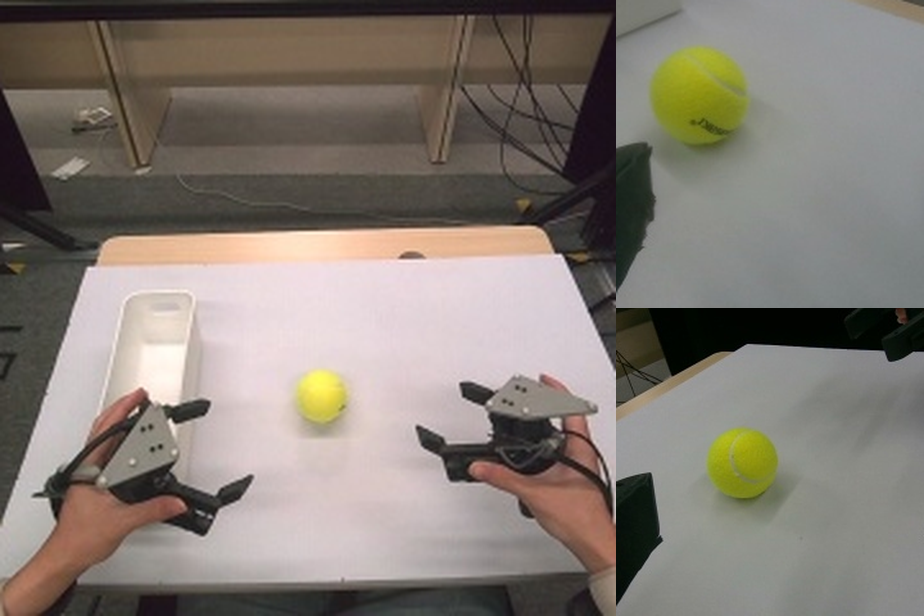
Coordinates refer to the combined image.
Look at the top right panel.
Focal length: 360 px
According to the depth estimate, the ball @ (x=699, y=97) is 0.218 m from the camera.
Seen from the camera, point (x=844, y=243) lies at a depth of 0.213 m.
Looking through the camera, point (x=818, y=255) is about 0.207 m away.
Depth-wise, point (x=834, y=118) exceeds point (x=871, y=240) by 0.073 m.
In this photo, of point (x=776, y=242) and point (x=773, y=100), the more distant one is point (x=773, y=100).
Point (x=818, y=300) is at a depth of 0.190 m.
